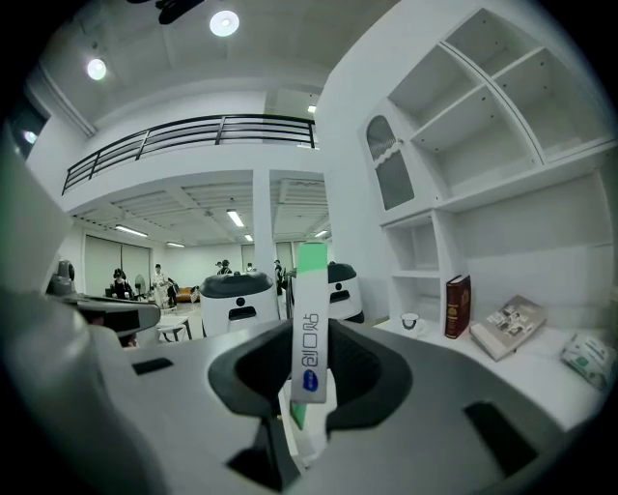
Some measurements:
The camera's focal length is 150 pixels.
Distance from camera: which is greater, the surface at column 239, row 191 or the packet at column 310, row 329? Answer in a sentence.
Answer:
I think the surface at column 239, row 191.
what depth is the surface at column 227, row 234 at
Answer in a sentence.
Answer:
The camera is 4.25 meters from the surface at column 227, row 234.
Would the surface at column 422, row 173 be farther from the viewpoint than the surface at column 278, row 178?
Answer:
no
